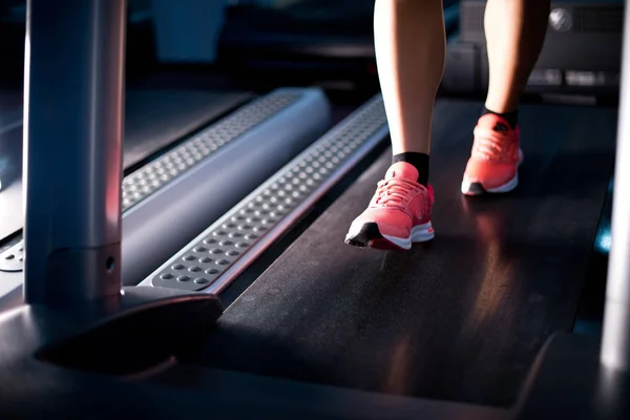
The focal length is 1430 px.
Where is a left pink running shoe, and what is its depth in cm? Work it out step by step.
Location: (395, 212)
Edges: (369, 246), (417, 170)
Apparent span = √((417 - 369)² + (246 - 170)²) = 90 px
Physical span ≈ 16.5 cm
Depth = focal length · physical span / apparent span = 1430 · 16.5 / 90 = 262.2 cm
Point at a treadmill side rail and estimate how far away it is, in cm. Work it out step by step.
Location: (272, 206)
Edges: (173, 288), (383, 113)
Apparent span = √((383 - 173)² + (288 - 113)²) = 273 px
Physical span ≈ 56.4 cm
Depth = focal length · physical span / apparent span = 1430 · 56.4 / 273 = 295.4 cm
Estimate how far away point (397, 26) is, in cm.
264.1
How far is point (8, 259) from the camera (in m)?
2.629
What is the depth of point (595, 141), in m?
3.476
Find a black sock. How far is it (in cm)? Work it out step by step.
Location: (417, 163)
Edges: (398, 153), (427, 174)
Apparent span = √((427 - 398)² + (174 - 153)²) = 36 px
Physical span ≈ 6.8 cm
Depth = focal length · physical span / apparent span = 1430 · 6.8 / 36 = 270.1 cm
